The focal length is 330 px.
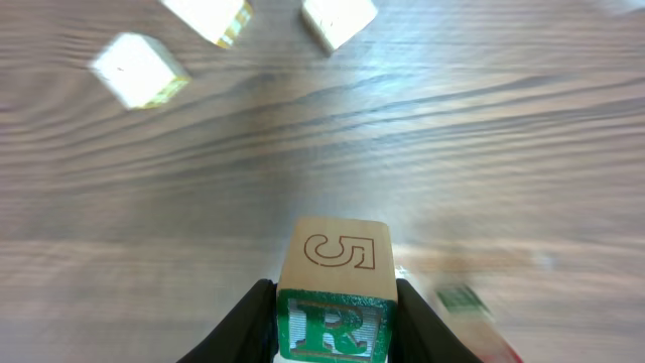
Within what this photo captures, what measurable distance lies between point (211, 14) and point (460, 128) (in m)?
0.170

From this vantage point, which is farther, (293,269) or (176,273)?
(176,273)

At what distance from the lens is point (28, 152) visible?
0.224 meters

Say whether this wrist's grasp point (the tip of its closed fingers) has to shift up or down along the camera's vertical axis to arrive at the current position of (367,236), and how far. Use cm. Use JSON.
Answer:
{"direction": "up", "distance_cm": 1.8}

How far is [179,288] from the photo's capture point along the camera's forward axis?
10.07 inches

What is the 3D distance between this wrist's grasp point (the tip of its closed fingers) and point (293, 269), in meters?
0.016

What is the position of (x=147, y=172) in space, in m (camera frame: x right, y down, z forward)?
(-0.124, -0.007, 0.229)

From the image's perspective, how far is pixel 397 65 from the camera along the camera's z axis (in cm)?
21.2

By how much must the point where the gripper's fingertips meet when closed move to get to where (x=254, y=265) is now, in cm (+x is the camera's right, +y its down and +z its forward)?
(-5.3, 3.0, 15.6)

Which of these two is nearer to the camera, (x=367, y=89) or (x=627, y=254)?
(x=367, y=89)

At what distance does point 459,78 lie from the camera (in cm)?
21.4

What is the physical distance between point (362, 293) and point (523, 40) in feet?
0.693

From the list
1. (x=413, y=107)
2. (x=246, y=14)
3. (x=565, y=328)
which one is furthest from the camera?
(x=565, y=328)

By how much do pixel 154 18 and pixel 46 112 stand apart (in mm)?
98

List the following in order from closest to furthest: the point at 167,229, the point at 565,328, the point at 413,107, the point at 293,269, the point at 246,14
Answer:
the point at 293,269 → the point at 246,14 → the point at 413,107 → the point at 167,229 → the point at 565,328

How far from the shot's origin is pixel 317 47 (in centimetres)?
20.8

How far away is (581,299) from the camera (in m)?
0.265

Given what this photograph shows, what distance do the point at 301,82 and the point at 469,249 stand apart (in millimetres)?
175

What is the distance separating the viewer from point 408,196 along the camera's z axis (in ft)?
0.778

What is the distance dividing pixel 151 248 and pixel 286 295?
0.205 meters

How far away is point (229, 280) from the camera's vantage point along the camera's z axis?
255 mm

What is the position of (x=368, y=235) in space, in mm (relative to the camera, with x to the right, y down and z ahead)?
(13, 16, 98)

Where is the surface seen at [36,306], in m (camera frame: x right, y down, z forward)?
(-0.229, 0.098, 0.258)

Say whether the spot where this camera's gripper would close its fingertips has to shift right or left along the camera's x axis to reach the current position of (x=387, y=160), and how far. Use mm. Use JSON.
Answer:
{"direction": "right", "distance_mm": 45}

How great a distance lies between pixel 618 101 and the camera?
0.220 m

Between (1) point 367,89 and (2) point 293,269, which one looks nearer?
(2) point 293,269
